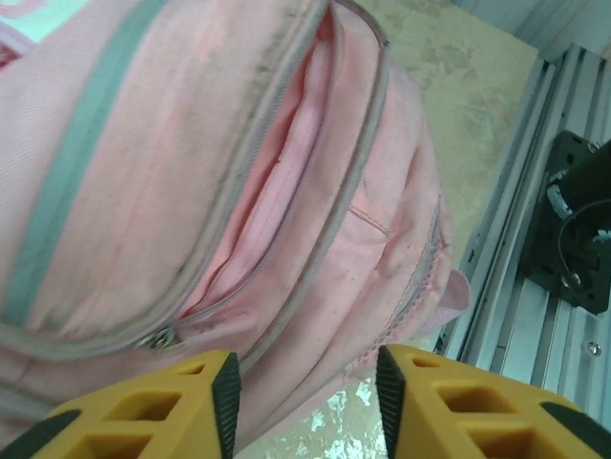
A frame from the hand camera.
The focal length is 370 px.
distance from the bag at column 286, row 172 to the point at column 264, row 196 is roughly 1.5 cm
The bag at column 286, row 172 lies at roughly 16.0 cm from the camera.
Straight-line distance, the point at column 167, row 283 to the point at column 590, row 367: 29.6 cm.
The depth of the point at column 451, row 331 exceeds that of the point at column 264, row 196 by 10.4 cm.
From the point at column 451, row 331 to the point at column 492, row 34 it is 41.2 cm.
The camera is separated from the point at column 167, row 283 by 13.5 cm.
